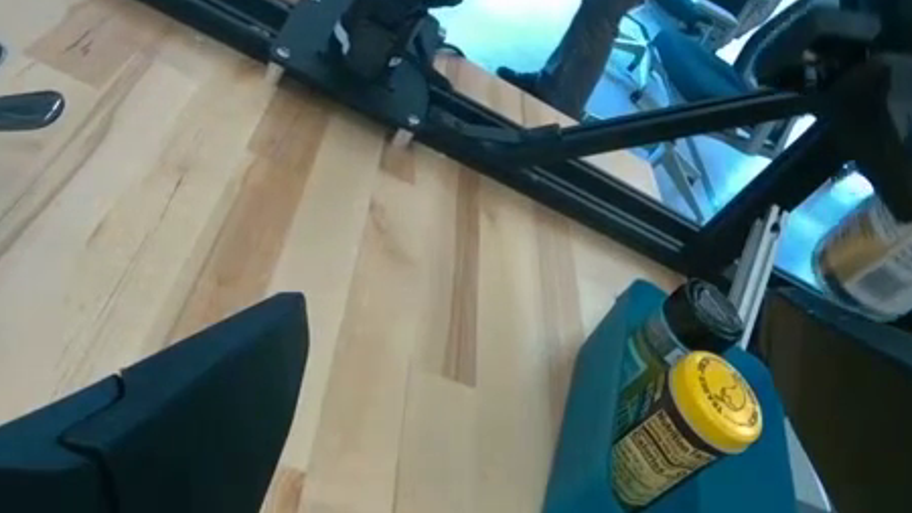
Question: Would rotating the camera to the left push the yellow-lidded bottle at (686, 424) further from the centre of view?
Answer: yes

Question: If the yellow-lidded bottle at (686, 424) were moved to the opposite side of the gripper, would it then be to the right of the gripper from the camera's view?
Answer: no

